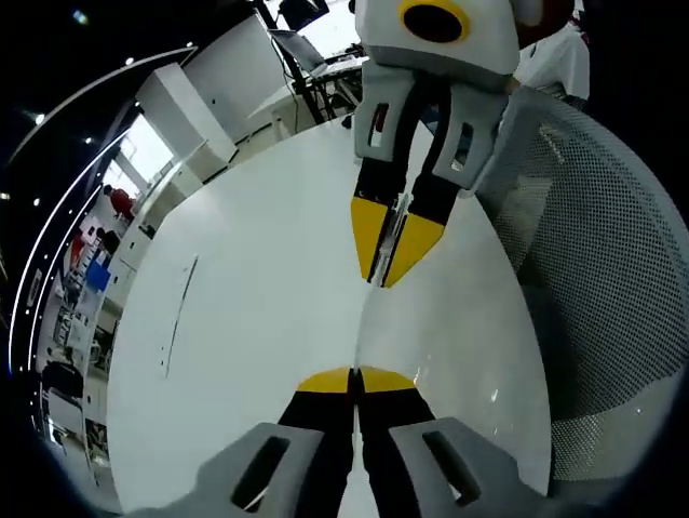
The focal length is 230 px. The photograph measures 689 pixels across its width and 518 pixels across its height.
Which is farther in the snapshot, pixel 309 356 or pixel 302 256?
pixel 302 256

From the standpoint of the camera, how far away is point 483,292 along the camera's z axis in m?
0.200

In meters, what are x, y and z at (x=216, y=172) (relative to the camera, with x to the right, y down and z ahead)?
(-2.214, -1.484, 3.306)

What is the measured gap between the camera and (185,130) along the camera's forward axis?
8.754 ft

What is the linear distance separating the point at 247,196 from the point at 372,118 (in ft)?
1.668

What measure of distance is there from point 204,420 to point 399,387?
1.090 feet

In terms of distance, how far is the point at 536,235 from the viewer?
0.186m

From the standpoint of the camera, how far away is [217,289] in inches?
14.71

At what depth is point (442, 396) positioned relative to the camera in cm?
16.1

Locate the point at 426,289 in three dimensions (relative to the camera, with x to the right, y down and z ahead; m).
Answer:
(0.086, 0.032, 0.231)

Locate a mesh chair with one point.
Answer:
[604,270]

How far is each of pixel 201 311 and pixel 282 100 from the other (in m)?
2.102

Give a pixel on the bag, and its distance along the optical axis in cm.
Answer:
(372,324), 23.5 cm

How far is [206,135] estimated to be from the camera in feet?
9.623

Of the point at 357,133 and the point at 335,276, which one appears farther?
the point at 335,276

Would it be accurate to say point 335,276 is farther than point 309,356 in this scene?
Yes

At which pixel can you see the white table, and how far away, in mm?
[247, 324], 299 mm

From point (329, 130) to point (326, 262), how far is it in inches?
18.70

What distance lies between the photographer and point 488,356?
164mm

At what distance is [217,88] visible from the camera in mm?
2951
